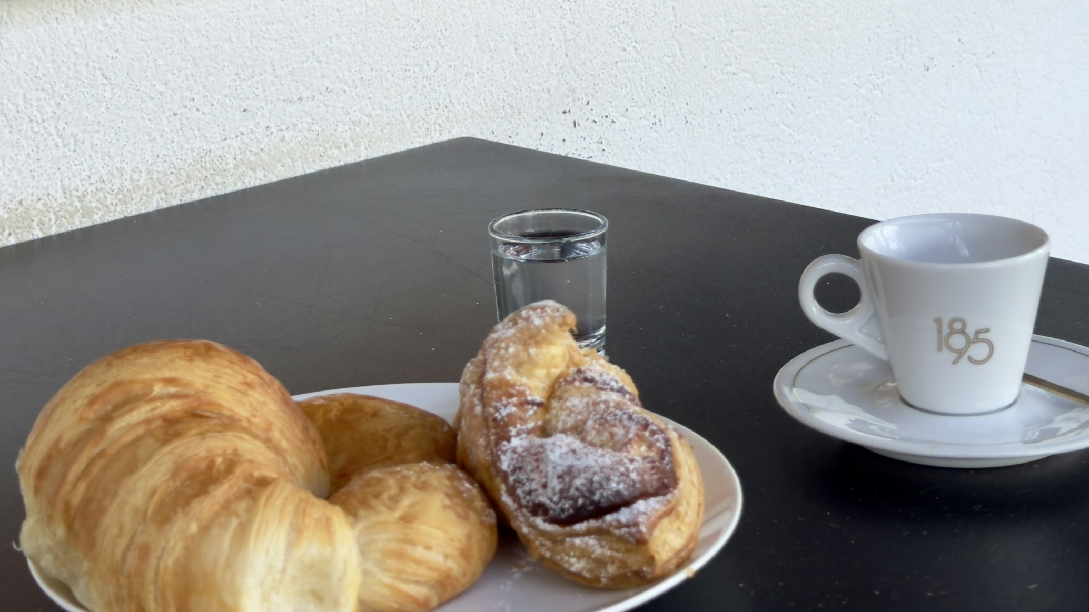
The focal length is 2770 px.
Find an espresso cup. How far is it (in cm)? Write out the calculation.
Position in the image: (941, 304)
Edges: (799, 276), (1036, 324)
Size in pixels = sqrt((1036 - 799)^2 + (324 - 276)^2) = 242 px
Actual size: about 8.1 cm
Distance = focal length * actual size / size in pixels = 2770 * 8.1 / 242 = 92.7 cm
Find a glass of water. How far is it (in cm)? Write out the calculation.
Position in the image: (554, 266)
Edges: (498, 218), (607, 319)
Size in pixels = sqrt((607 - 498)^2 + (319 - 218)^2) = 149 px
Actual size: about 5.5 cm
Distance = focal length * actual size / size in pixels = 2770 * 5.5 / 149 = 102.2 cm
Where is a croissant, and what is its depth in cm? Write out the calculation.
Position in the image: (241, 500)
Edges: (19, 468), (492, 537)
Size in pixels = sqrt((492 - 19)^2 + (537 - 468)^2) = 478 px
Actual size: about 13.8 cm
Distance = focal length * actual size / size in pixels = 2770 * 13.8 / 478 = 80.0 cm
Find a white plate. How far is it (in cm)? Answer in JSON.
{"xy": [482, 603], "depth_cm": 80.5}
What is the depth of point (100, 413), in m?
0.82
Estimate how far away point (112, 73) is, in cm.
129.3
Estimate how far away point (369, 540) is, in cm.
79.6
